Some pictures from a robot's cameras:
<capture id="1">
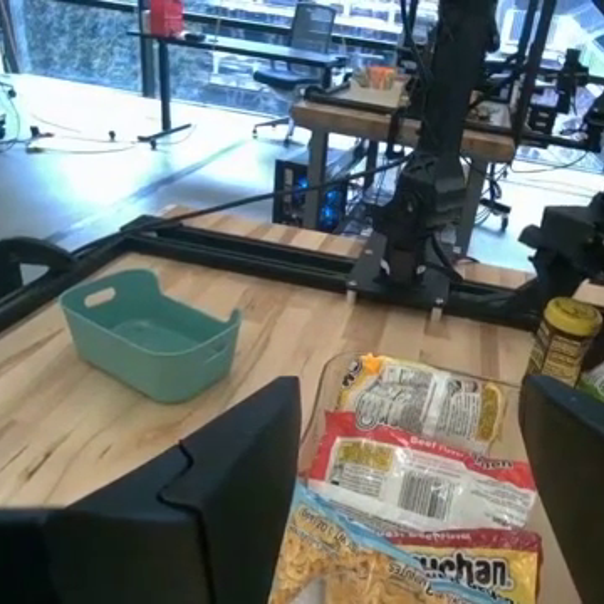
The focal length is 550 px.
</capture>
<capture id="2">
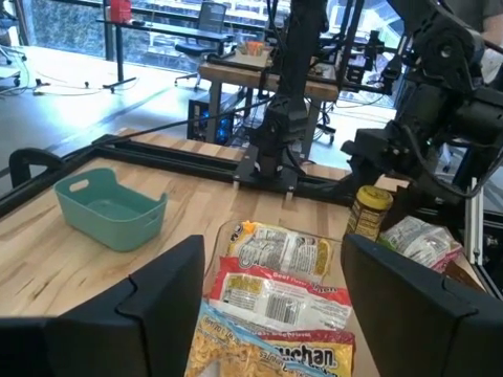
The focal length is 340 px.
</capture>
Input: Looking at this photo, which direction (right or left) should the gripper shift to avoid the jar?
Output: Left
